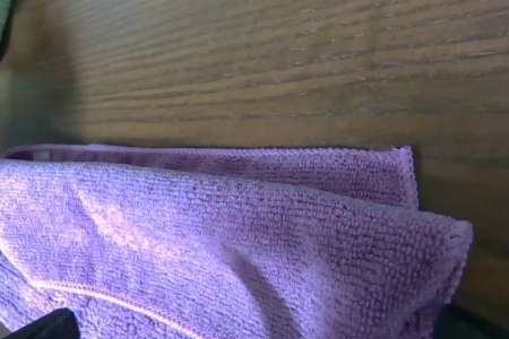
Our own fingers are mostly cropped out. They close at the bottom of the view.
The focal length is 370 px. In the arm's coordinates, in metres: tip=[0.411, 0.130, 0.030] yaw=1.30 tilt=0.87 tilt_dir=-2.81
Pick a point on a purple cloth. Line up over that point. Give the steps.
Purple cloth: at (251, 269)
Where the gripper would land: (282, 331)
Offset right in the picture: about -0.009 m
Offset up in the picture: about 0.019 m
Picture right, in the arm's axes = (cos(yaw), sin(yaw)) = (cos(1.30), sin(1.30)) = (0.267, 0.964)
Picture up, in the arm's axes = (-sin(yaw), cos(yaw)) = (-0.964, 0.267)
Move = offset right * picture right + offset up * picture up = -0.009 * (0.267, 0.964) + 0.019 * (-0.964, 0.267) = (-0.021, -0.004) m
Goal = tip + move = (0.411, 0.130) + (-0.021, -0.004) = (0.390, 0.126) m
Length of the move = sqrt((-0.021)^2 + (-0.004)^2) = 0.021 m
Already lined up (within 0.02 m)? 0.021 >= 0.02, so no
